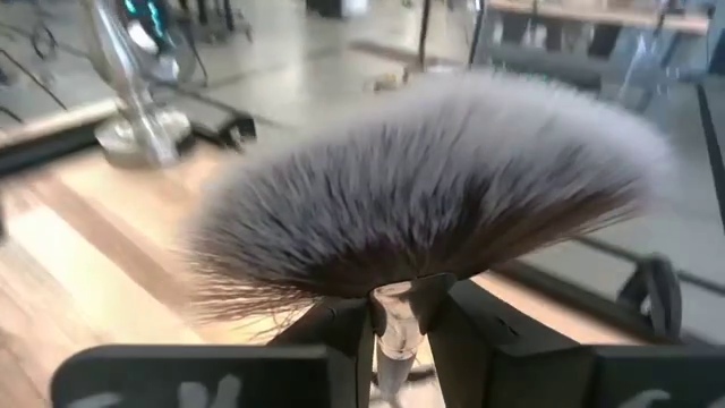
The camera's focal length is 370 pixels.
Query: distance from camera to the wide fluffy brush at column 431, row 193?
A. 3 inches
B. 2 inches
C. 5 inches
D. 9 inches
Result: A
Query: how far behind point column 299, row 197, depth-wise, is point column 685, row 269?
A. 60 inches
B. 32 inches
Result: A
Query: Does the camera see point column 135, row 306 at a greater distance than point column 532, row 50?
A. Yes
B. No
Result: B
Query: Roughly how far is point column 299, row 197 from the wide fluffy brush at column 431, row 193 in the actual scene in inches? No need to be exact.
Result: 1 inch
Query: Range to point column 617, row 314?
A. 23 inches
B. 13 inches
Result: B
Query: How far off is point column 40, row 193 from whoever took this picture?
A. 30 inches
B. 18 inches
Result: B
